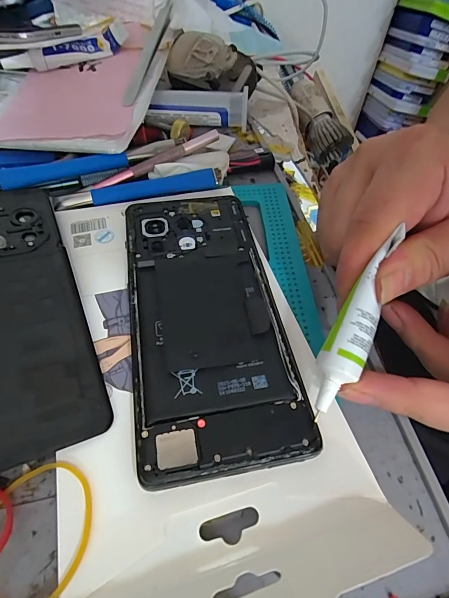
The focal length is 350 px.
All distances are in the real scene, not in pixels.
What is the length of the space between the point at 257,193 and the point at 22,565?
0.758 feet

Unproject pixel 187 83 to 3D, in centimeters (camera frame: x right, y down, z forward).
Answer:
(-3.3, -19.0, 31.0)

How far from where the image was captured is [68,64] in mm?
296

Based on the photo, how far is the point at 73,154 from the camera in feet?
0.784

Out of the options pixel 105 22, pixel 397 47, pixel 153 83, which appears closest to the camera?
pixel 153 83

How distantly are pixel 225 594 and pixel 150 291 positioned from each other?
126 mm

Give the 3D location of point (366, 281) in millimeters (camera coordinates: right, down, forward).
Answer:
(60, -7, 148)

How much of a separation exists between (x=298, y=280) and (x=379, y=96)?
3.231ft

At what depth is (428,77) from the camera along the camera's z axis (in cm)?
81.8

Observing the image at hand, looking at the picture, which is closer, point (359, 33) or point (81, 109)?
point (81, 109)

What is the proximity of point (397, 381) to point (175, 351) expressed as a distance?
9.5cm

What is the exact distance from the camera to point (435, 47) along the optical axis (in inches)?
31.18

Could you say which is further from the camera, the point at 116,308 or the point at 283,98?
the point at 283,98

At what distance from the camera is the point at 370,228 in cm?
15.3

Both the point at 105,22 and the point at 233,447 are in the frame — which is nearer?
the point at 233,447

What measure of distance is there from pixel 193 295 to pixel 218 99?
20.1 centimetres

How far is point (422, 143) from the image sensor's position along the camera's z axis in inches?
5.96

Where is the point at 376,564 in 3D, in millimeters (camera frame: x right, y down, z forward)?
(46, 81, 107)

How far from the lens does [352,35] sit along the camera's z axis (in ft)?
2.848

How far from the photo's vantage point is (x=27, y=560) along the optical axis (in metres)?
0.127

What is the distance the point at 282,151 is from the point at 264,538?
0.275 metres

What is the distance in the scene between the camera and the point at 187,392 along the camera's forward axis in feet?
0.492

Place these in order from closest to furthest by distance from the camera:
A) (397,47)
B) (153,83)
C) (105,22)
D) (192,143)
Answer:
(192,143) < (153,83) < (105,22) < (397,47)
